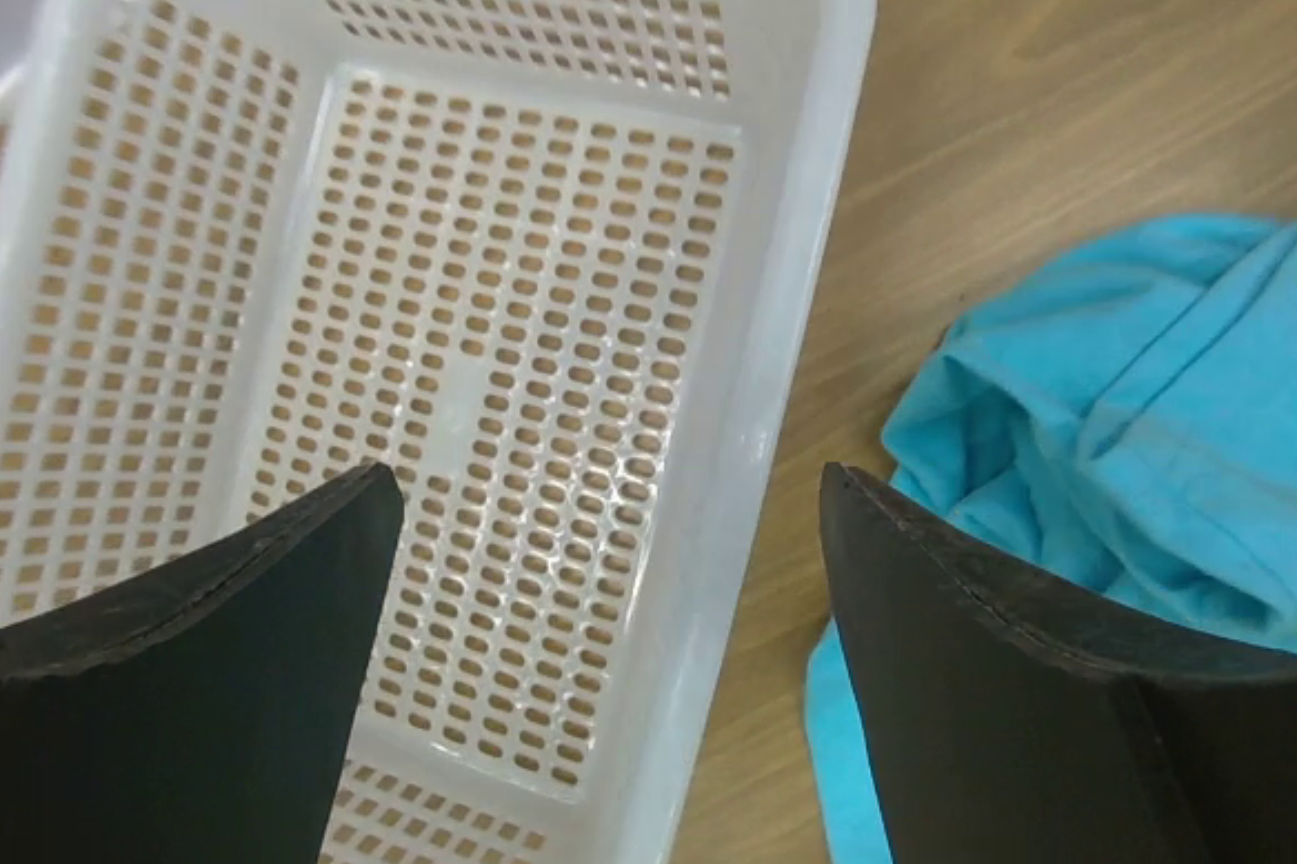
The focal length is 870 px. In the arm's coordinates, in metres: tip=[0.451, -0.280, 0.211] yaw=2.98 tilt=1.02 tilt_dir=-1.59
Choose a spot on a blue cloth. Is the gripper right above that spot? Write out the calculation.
Blue cloth: at (1127, 418)
Spot straight below the gripper: (697, 481)
Offset right in the image ≈ 0.111 m
Offset up in the image ≈ 0.015 m
Image right, in the arm's axes = (cos(yaw), sin(yaw)) = (cos(2.98), sin(2.98)) = (-0.987, 0.161)
Image up, in the arm's axes = (-sin(yaw), cos(yaw)) = (-0.161, -0.987)
Move = offset right * image right + offset up * image up = 0.111 * (-0.987, 0.161) + 0.015 * (-0.161, -0.987) = (-0.112, 0.003) m
Goal = tip + move = (0.451, -0.280) + (-0.112, 0.003) = (0.339, -0.277) m
Distance to move = sqrt((-0.112)^2 + 0.003^2) = 0.112 m
Lined up (within 0.02 m)? 0.112 >= 0.02, so no
